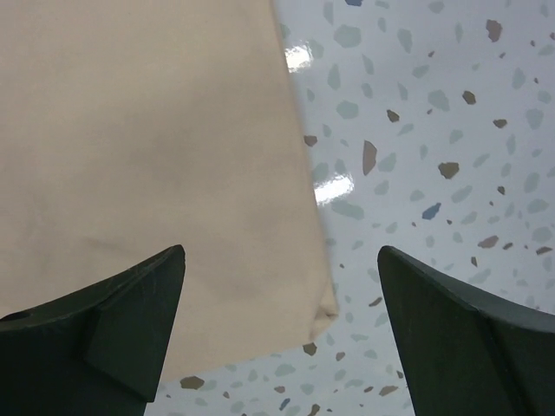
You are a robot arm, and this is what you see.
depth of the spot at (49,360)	64 mm.
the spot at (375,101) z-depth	258 mm.
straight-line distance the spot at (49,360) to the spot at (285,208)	215 mm.
